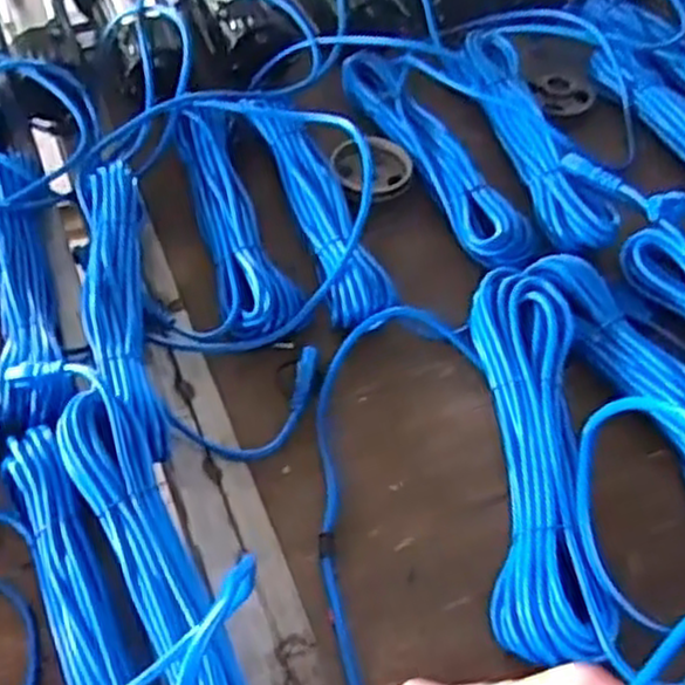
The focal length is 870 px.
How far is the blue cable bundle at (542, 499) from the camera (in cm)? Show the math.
Opposite edges: (523, 269), (549, 666)
Real span ≈ 33.2 cm
Apparent span = sqrt((549 - 523)^2 + (666 - 269)^2) = 398 px
Distance from the camera = focal length * real span / apparent span = 870 * 33.2 / 398 = 72.6 cm
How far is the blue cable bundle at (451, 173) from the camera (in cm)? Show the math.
Opposite edges: (350, 58), (521, 266)
Real span ≈ 29.5 cm
Apparent span = sqrt((521 - 350)^2 + (266 - 58)^2) = 269 px
Distance from the camera = focal length * real span / apparent span = 870 * 29.5 / 269 = 95.4 cm
